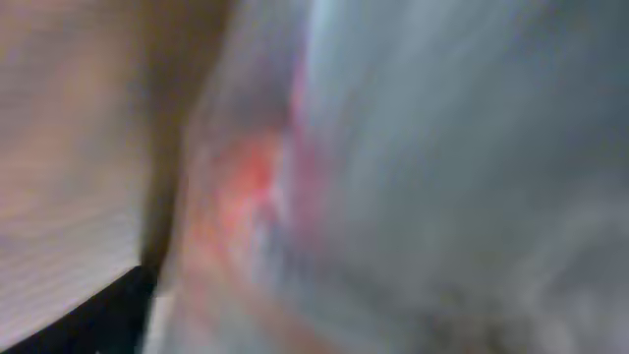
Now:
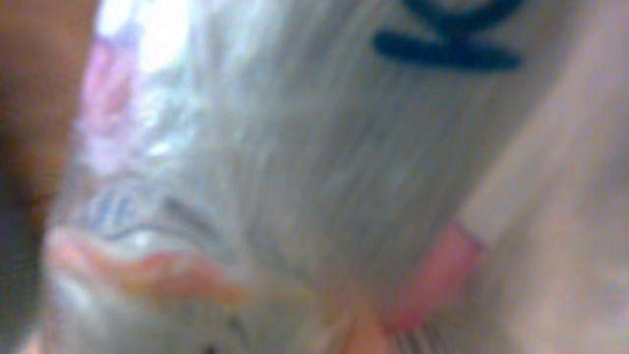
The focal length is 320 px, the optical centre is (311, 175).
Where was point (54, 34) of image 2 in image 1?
out of view
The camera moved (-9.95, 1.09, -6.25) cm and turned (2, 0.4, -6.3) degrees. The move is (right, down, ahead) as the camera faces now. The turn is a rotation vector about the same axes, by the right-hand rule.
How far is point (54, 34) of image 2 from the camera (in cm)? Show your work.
In image 1: out of view, so can't triangulate
Depth by eye ~ 14.1 cm
